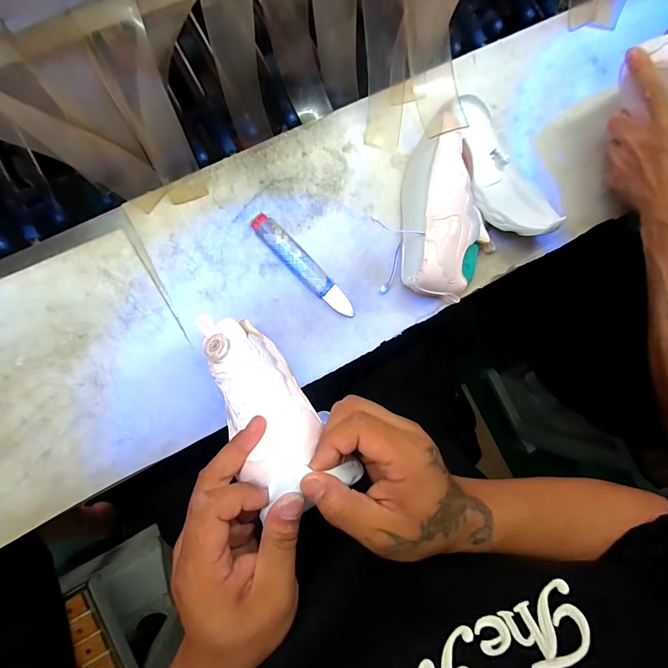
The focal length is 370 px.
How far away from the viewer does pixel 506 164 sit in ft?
1.55

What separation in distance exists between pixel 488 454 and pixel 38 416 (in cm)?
111.7

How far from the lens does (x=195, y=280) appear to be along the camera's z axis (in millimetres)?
450

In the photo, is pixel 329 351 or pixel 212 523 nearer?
pixel 212 523

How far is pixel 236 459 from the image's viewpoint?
270mm

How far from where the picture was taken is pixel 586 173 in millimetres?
498

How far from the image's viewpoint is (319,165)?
480mm

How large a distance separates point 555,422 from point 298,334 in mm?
914

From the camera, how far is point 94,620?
2.041ft

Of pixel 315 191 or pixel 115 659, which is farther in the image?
pixel 115 659

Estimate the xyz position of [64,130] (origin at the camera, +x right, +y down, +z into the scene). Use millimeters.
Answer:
(-275, -207, 380)

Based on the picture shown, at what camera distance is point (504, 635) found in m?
0.21

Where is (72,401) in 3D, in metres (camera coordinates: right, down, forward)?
(-0.296, 0.077, 0.422)

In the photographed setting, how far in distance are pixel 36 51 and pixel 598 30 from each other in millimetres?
688

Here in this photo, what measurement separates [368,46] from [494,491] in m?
0.46

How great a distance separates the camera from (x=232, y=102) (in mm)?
523

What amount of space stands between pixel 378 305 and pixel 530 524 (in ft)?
0.90

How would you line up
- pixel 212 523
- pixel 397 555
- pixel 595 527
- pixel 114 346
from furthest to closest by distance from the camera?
pixel 114 346 > pixel 595 527 > pixel 397 555 > pixel 212 523

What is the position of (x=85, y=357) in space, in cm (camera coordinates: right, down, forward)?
(-28.7, 2.7, 43.1)

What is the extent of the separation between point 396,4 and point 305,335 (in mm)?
354

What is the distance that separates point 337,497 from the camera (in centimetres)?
24.0

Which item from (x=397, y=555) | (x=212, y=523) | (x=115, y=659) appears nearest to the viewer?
(x=212, y=523)
